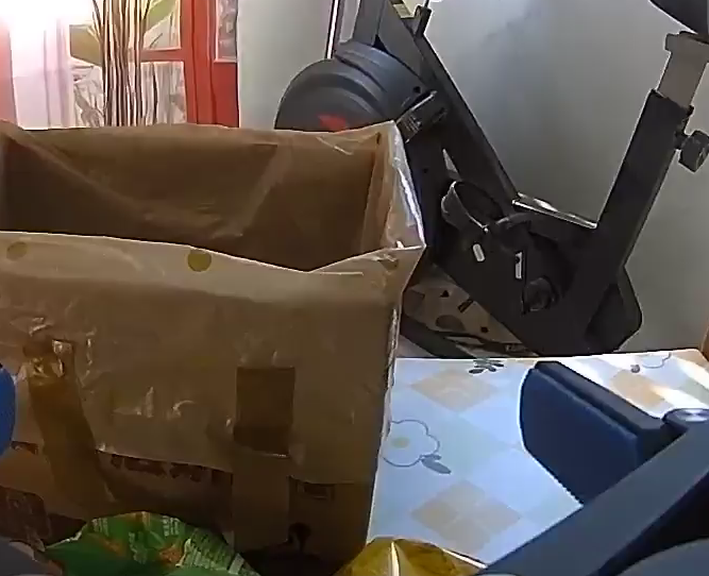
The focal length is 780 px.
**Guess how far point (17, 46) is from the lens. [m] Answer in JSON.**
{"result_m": 0.999}

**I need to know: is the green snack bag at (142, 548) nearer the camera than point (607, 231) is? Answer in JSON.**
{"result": true}

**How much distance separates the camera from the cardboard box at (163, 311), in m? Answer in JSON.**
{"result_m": 0.363}

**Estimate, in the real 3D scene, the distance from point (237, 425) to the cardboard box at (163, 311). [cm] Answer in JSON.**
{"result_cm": 7.3}

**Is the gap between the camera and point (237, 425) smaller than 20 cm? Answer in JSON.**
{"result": false}

